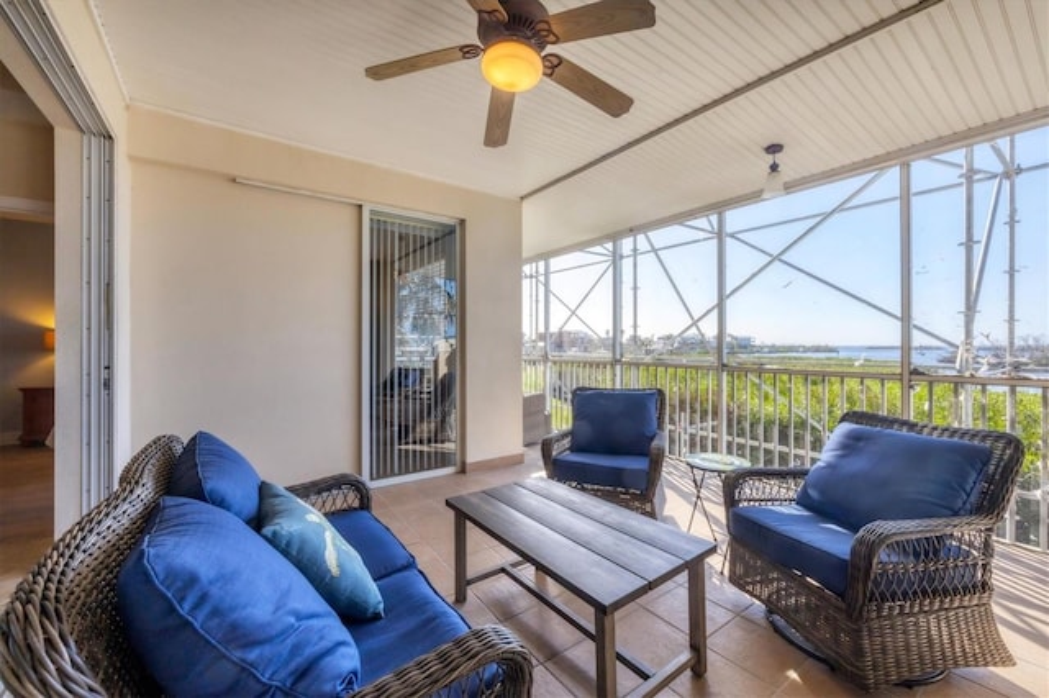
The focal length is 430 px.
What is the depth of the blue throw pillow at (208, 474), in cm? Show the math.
Opposite edges: (173, 468), (259, 503)
Physical size ≈ 27.6 cm
Size in the image = √((259 - 173)² + (503 - 468)²) = 93 px
Distance = focal length · physical size / size in the image = 430 · 27.6 / 93 = 127.6 cm
